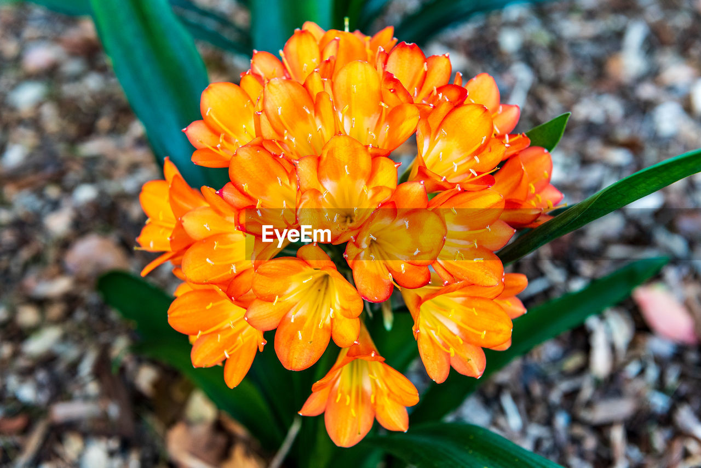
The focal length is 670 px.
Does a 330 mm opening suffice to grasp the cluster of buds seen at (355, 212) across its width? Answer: Yep
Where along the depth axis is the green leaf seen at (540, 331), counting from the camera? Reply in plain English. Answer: I'd say 350 mm.
